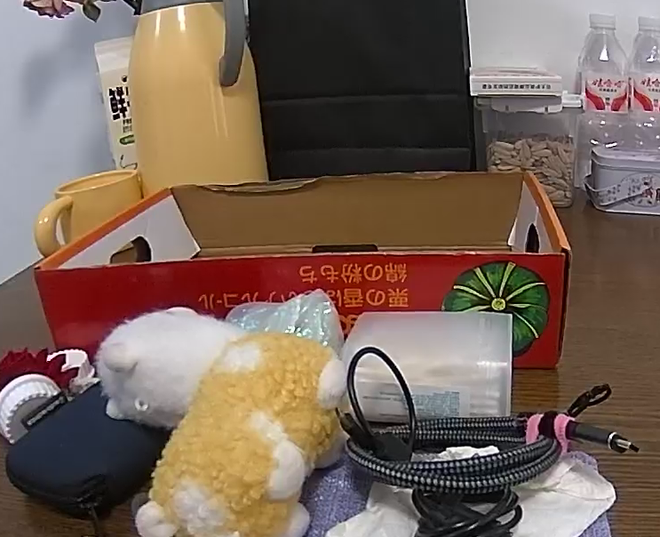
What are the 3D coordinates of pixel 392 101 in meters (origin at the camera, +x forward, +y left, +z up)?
(0.741, -0.069, 0.193)

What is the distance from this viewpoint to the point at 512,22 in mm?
777

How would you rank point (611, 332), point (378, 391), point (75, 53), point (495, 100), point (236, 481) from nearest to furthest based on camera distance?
point (236, 481) → point (378, 391) → point (611, 332) → point (495, 100) → point (75, 53)

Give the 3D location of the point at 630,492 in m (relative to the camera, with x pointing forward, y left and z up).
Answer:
(0.254, -0.131, -0.093)

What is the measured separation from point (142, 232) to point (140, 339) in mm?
279

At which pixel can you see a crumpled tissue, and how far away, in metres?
[567,505], 0.237 metres

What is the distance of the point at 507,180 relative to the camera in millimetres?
549

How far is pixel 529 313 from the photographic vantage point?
0.35 metres

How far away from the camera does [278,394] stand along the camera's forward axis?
249 mm

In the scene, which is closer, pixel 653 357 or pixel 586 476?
pixel 586 476

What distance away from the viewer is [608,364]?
362 mm

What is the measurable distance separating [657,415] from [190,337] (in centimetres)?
23.6

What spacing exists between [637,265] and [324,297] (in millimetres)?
323

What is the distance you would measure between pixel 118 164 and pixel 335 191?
0.33m

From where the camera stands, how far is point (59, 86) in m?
0.97

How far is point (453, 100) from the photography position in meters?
0.72

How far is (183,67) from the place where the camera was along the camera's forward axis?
64.1cm

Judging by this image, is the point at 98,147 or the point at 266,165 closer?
the point at 266,165
